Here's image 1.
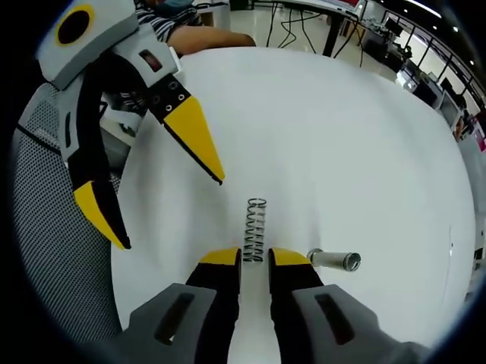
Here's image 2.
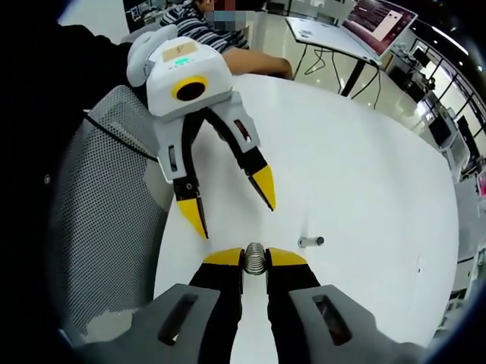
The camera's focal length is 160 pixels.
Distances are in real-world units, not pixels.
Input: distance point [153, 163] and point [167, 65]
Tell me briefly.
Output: Somewhere around 0.181m.
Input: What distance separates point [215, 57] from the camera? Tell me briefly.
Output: Roughly 0.085m.
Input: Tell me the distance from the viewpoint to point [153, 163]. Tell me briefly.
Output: It's 0.223m away.
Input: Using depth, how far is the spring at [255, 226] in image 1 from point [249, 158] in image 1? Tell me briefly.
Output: That's roughly 0.066m.
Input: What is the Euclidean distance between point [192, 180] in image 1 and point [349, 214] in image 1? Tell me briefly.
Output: Best guess: 0.158m.
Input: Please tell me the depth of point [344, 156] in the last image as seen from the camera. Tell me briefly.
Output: Depth: 0.285m.
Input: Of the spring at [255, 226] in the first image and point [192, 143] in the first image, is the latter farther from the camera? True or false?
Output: false
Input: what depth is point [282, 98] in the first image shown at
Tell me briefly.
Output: Its depth is about 0.196m.
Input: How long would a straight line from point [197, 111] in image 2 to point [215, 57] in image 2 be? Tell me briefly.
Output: I get 0.069m.
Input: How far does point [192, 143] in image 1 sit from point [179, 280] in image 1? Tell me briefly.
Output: The distance is about 0.116m.
